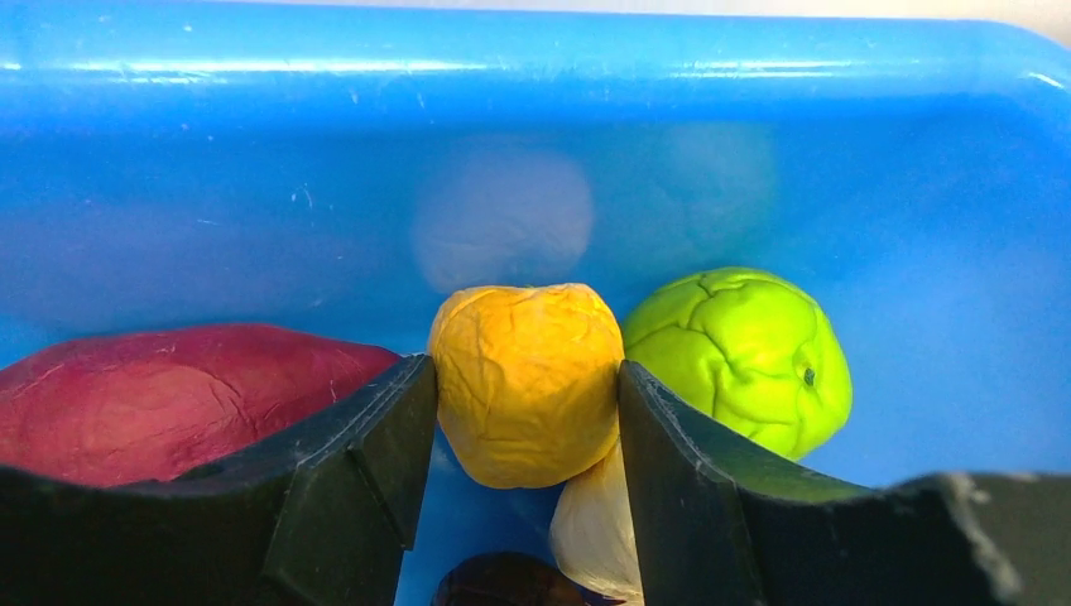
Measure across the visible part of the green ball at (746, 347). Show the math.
Real size ≈ 6.4 cm
Opposite edges: (659, 289), (849, 416)
Size in pixels = √((849 − 659)² + (416 − 289)²) = 229 px
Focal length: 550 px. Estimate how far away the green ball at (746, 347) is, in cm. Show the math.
Depth = focal length × real size / size in pixels = 550 × 6.4 / 229 = 15.4 cm
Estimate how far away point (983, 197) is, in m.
0.13
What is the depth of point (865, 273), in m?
0.16
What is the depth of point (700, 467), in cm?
7.5
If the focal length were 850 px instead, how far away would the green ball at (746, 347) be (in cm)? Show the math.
Depth = focal length × real size / size in pixels = 850 × 6.4 / 229 = 23.8 cm
